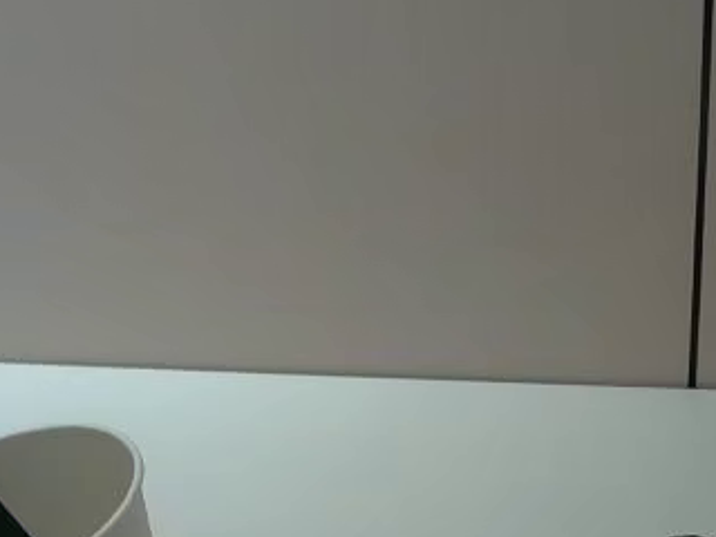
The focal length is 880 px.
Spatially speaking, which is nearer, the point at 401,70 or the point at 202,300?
the point at 401,70

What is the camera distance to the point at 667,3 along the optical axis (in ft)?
1.299

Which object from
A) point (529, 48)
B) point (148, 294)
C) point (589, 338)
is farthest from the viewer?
point (148, 294)

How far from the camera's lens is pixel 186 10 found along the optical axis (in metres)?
0.467

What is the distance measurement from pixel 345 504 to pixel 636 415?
6.60 inches

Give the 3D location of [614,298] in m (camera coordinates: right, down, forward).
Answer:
(0.142, 0.017, 0.476)

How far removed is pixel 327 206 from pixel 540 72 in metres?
0.141

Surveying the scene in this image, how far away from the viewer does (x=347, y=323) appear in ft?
1.753

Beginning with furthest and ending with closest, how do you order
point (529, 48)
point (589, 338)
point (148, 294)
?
point (148, 294) > point (589, 338) > point (529, 48)

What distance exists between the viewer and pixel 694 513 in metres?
0.405

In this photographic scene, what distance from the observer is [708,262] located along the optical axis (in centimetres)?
44.9

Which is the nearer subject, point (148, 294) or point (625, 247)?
point (625, 247)

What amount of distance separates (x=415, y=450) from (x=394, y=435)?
0.063 ft

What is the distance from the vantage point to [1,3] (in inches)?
19.51

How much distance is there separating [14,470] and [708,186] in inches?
13.25

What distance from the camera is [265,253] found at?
1.727 ft

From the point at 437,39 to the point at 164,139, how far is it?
0.167 meters

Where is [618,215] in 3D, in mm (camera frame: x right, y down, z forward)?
(137, -28, 452)

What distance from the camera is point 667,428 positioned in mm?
461

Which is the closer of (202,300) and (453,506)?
(453,506)

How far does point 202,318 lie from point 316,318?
0.075m

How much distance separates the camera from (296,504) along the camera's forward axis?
45.8 cm

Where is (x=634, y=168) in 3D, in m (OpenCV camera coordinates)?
(0.141, -0.051, 0.438)
